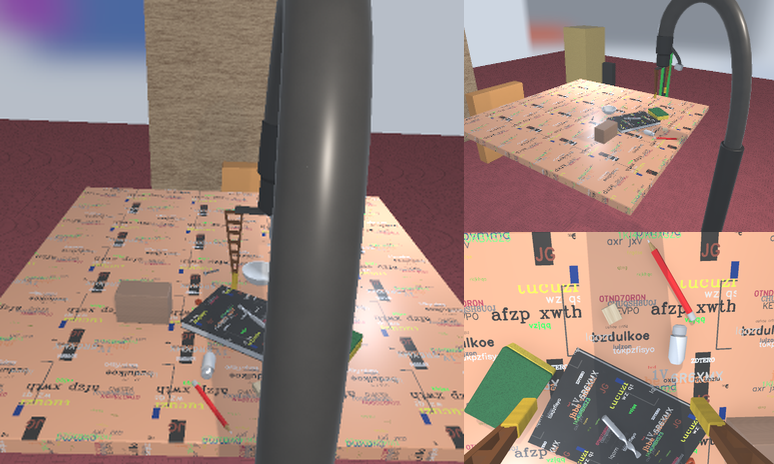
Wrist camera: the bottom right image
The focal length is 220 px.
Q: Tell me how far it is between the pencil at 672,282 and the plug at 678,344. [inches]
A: 3.1
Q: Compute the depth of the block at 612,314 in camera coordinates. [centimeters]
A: 27.1
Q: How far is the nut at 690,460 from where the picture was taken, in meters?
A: 0.331
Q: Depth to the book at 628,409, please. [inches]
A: 11.7
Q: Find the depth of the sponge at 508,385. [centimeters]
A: 26.8
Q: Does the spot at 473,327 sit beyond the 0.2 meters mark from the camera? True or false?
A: True.
